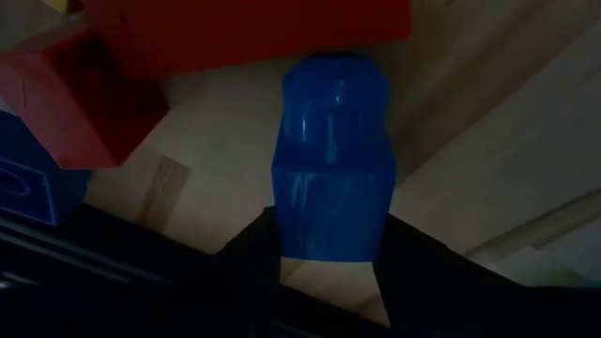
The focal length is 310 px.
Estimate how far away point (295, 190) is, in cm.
8.0
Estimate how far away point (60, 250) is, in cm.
13.7
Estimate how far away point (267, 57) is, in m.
0.074
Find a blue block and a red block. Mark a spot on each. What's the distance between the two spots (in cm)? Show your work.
Blue block: at (42, 189), depth ~ 11.1 cm
Red block: at (90, 113), depth ~ 7.4 cm
Difference in the image plane ~ 4.9 cm
Depth difference = 11.1 - 7.4 = 3.7 cm
Straight-line distance = sqrt(difference in the image plane**2 + depth difference**2) = sqrt(4.9**2 + 3.7**2) = 6.1 cm
